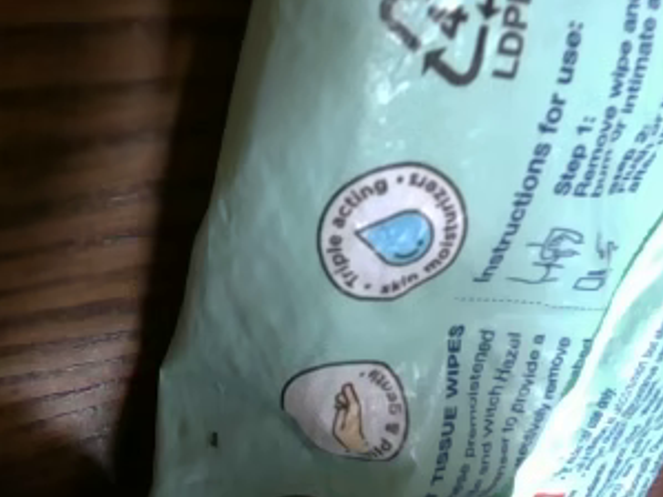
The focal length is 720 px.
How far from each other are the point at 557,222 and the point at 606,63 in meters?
0.015

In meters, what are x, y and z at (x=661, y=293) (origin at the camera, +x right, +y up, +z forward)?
(0.037, -0.005, 0.083)

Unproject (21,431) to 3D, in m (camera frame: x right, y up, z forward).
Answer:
(-0.037, -0.022, 0.083)

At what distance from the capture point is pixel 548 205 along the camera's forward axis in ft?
0.225

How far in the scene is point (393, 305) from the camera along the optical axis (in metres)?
0.068

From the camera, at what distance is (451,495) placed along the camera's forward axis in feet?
0.257

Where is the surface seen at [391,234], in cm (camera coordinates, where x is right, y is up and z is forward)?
(0.5, 0.1, 6.5)

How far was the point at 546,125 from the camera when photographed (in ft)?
0.214

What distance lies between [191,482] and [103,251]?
2.7cm

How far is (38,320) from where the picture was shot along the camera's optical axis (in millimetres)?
78

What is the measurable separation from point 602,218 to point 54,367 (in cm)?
6.2

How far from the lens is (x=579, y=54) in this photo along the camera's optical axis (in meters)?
0.063

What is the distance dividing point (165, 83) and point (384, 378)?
3.7 cm

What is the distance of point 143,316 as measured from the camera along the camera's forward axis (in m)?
0.083

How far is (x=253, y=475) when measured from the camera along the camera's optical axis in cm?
7.2

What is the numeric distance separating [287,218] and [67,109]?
0.026 m

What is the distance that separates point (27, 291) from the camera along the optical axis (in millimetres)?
76

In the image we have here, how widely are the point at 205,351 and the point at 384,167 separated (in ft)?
0.082
